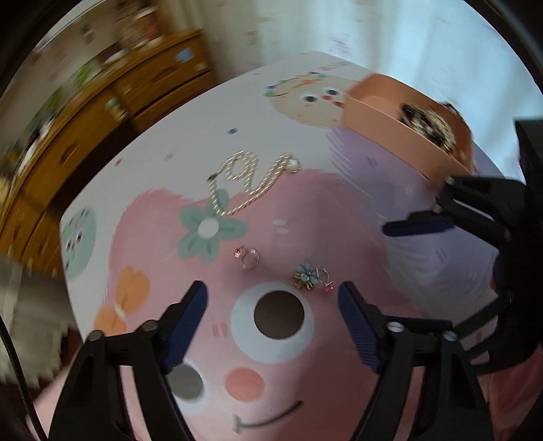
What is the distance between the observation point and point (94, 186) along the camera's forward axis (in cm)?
24.9

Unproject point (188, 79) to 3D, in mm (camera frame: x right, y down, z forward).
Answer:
(-290, -530, 554)

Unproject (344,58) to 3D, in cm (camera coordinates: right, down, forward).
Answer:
(16.8, -38.6, 32.9)

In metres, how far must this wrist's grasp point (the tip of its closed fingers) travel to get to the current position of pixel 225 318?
0.064

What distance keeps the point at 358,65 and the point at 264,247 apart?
1.443 ft

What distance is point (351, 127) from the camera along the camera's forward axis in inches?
8.97

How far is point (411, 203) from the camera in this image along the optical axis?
185mm

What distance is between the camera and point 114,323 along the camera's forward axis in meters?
0.165

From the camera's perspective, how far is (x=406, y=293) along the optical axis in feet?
0.501

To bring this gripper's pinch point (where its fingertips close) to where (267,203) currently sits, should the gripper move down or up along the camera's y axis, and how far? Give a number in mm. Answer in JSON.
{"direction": "up", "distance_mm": 60}

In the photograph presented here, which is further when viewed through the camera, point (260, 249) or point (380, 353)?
point (260, 249)

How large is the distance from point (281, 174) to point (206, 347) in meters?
0.182

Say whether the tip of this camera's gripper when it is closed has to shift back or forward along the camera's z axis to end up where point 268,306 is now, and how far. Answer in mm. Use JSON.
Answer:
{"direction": "forward", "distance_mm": 33}

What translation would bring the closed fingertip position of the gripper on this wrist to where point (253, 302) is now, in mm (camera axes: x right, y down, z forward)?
(-14, 25, 36)

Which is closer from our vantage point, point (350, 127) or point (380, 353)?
point (380, 353)

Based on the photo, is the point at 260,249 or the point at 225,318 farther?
the point at 260,249

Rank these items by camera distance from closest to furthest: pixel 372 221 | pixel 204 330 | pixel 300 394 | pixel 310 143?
pixel 300 394 → pixel 204 330 → pixel 372 221 → pixel 310 143

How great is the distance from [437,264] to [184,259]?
25.0cm

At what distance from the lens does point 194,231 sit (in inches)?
7.75

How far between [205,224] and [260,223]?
0.180ft

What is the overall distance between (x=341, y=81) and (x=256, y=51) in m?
0.282

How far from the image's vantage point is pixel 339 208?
0.191 meters

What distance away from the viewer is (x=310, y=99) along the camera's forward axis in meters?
0.264

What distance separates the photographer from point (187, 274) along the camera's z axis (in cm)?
18.1

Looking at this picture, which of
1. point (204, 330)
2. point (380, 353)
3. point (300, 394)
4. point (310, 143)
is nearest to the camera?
point (380, 353)

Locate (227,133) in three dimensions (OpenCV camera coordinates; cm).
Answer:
(-5.6, -12.5, 24.7)

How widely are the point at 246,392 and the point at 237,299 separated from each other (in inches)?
3.33
